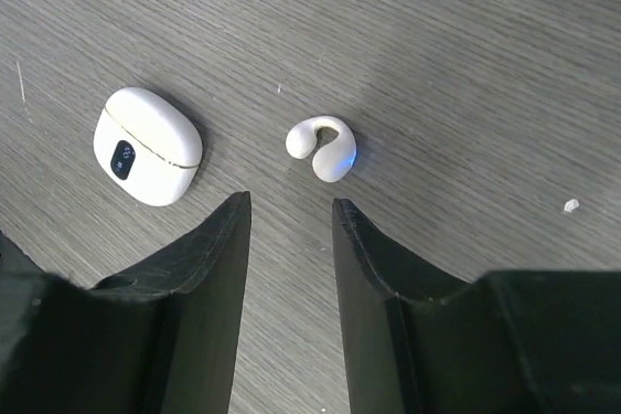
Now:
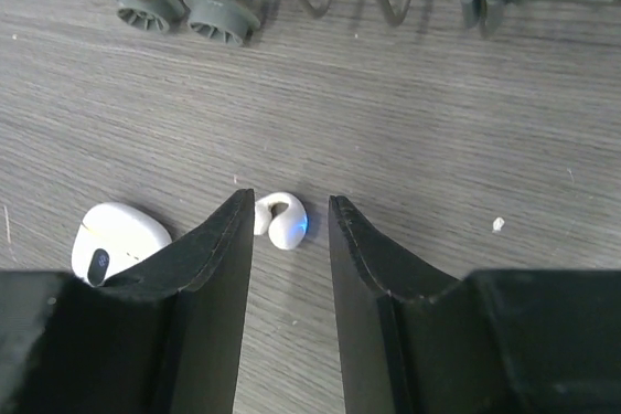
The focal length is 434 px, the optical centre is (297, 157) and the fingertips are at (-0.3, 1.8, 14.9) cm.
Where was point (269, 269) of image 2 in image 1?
[304, 193]
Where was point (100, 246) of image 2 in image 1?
[125, 139]
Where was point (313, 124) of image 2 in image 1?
[383, 43]
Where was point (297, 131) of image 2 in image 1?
[361, 48]
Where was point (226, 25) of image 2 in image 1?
out of view
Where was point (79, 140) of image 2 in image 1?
[99, 2]
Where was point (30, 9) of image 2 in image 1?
out of view
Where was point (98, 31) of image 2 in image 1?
out of view
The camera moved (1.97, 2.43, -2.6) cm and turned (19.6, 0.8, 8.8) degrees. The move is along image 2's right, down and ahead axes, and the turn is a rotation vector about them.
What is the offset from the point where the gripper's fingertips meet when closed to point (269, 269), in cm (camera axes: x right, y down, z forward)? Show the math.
Same point in image 1: (304, 193)
Lens distortion: small
With the camera's turn undone = (304, 193) rotated by (-19.6, -0.8, -8.8) degrees = (316, 351)
Shift in y = 351 − 269 = 82 px
Pixels from centre = 351 − 157 = 194 px
Depth = (focal length × move down − pixels from centre × move ahead) ÷ shift = (434 × 2.43 − 194 × (-2.6)) ÷ 82 = (1054.62 − (-504.4)) ÷ 82 = 1559.02 ÷ 82 = 19.0 cm
Right of the camera = (x − centre x) × depth ÷ focal length = (269 − 297) × 19.0 ÷ 434 = -1.2 cm
Down from the camera = (y − centre y) × depth ÷ focal length = (269 − 157) × 19.0 ÷ 434 = 4.9 cm
Offset = (right, down, depth) − fingertips = (-1.2, 4.9, 19.0) − (-0.3, 1.8, 14.9) = (-0.9, 3.1, 4.1) cm
Would the fingertips close on that exact spot? no
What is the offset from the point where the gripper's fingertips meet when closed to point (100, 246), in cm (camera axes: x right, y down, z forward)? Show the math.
Same point in image 1: (125, 139)
Lens distortion: small
With the camera's turn undone = (125, 139) rotated by (-19.6, -0.8, -8.8) degrees = (119, 321)
Shift in y = 321 − 246 = 75 px
Pixels from centre = 321 − 157 = 164 px
Depth = (focal length × move down − pixels from centre × move ahead) ÷ shift = (434 × 2.43 − 164 × (-2.6)) ÷ 75 = (1054.62 − (-426.4)) ÷ 75 = 1481.02 ÷ 75 = 19.7 cm
Right of the camera = (x − centre x) × depth ÷ focal length = (100 − 297) × 19.7 ÷ 434 = -8.9 cm
Down from the camera = (y − centre y) × depth ÷ focal length = (246 − 157) × 19.7 ÷ 434 = 4.0 cm
Offset = (right, down, depth) − fingertips = (-8.9, 4.0, 19.7) − (-0.3, 1.8, 14.9) = (-8.6, 2.2, 4.8) cm
Would the fingertips close on that exact spot? no
